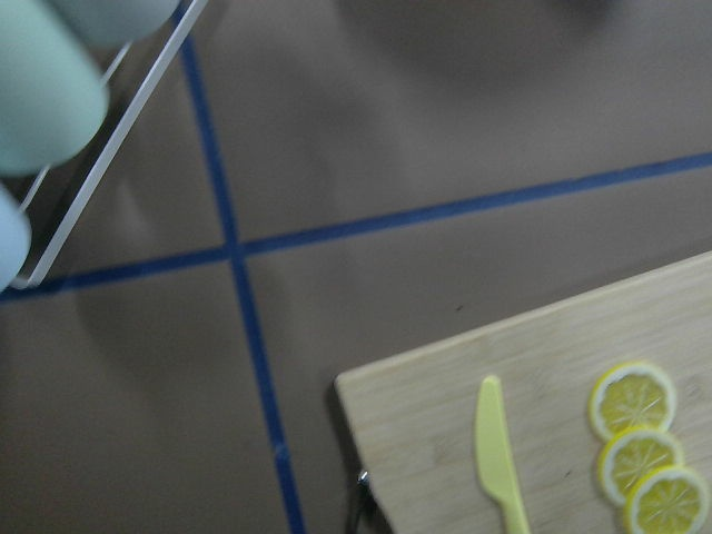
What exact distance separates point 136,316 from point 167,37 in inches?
6.80

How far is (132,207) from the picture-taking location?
31.7 centimetres

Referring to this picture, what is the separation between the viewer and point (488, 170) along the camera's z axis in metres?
0.341

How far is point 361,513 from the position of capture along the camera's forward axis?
32.8cm

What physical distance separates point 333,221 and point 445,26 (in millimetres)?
148

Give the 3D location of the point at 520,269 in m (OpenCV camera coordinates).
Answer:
(0.108, 0.000, 0.342)

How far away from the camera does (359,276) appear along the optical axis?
331 millimetres

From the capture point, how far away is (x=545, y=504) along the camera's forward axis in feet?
1.069

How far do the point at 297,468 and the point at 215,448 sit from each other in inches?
2.07

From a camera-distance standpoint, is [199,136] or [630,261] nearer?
[199,136]

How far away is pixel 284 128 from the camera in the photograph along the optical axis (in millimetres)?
327

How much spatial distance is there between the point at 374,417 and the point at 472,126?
197 mm

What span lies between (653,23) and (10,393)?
0.479 metres

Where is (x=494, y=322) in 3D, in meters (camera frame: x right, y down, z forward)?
(0.090, 0.034, 0.339)

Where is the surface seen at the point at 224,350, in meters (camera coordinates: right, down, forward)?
(-0.082, 0.050, 0.321)

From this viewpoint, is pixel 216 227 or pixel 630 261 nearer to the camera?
pixel 216 227

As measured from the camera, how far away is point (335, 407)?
32.8 centimetres

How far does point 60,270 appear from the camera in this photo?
1.024 ft

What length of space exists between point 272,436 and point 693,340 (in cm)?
28.7

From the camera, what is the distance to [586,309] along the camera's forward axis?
13.12 inches

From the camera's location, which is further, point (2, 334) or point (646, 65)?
point (646, 65)
